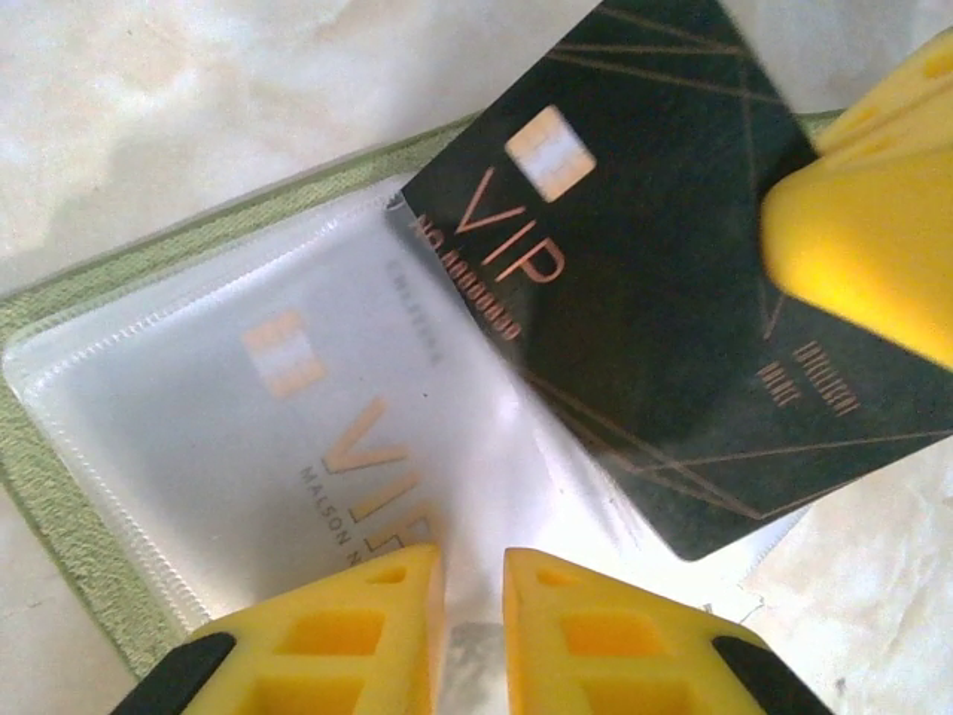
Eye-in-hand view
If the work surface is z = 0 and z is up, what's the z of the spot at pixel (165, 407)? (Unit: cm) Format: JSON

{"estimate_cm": 0.0}

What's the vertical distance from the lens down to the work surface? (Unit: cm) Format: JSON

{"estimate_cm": 9.6}

